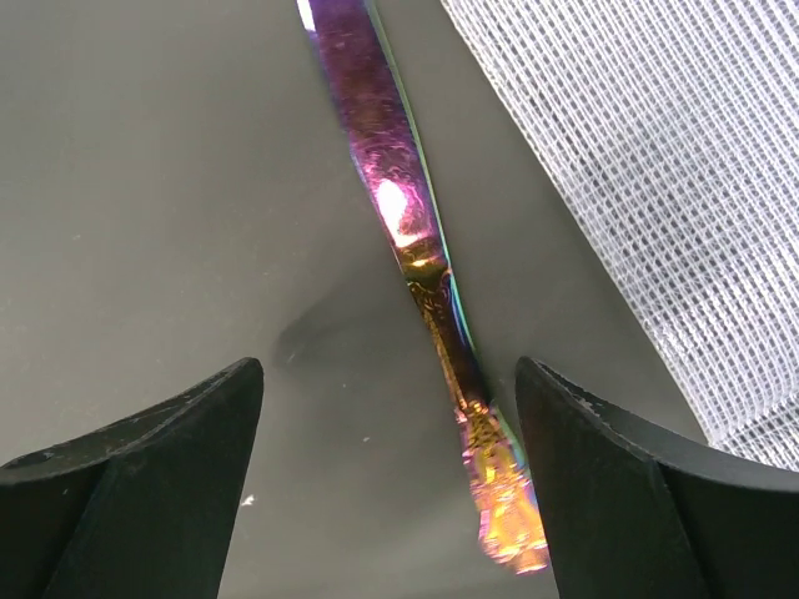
### Exercise: find the lateral displacement from the fingertips to the iridescent knife. I need it in m.
left by 0.011 m

